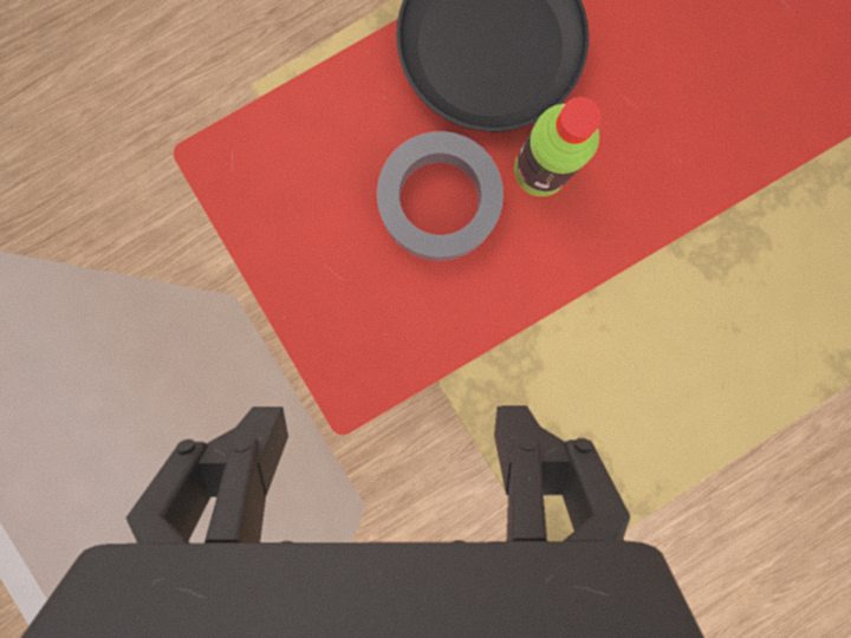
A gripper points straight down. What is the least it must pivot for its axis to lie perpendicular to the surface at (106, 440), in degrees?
90°

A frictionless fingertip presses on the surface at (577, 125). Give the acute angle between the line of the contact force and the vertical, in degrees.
0°

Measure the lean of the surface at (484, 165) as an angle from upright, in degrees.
90°

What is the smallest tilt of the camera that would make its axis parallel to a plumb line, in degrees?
2°

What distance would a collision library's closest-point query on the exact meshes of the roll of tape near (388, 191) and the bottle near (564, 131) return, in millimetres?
20 mm

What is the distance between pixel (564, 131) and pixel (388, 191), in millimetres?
160 mm

